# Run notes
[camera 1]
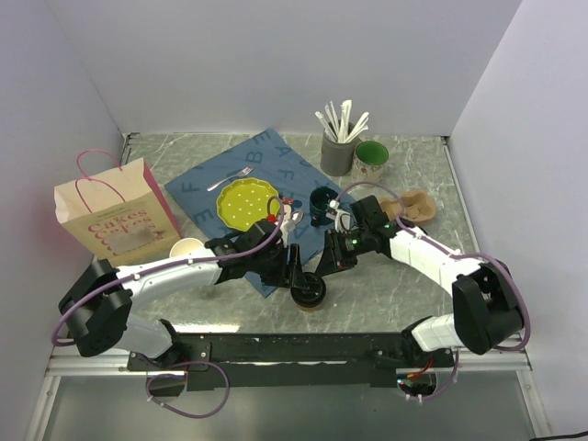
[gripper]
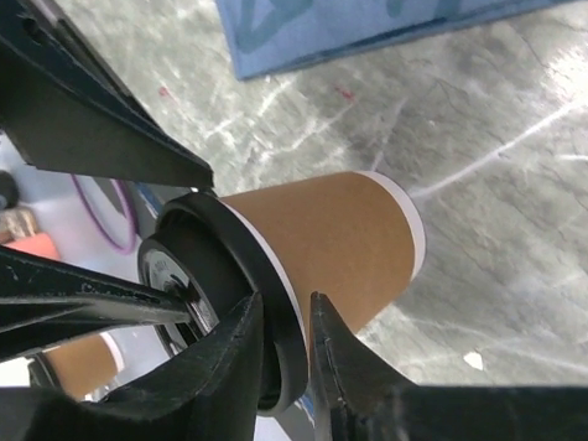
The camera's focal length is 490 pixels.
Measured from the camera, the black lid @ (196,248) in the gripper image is 6.2 inches away.
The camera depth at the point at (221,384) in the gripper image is 3.4 inches.
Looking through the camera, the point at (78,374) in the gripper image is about 24.7 inches away.
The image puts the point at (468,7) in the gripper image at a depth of 6.6 inches.
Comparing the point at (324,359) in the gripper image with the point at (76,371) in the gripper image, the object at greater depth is the point at (76,371) in the gripper image.
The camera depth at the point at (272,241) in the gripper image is 6.2 inches.
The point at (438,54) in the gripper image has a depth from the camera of 7.3 inches.
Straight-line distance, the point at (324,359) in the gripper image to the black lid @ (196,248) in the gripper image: 3.0 inches.
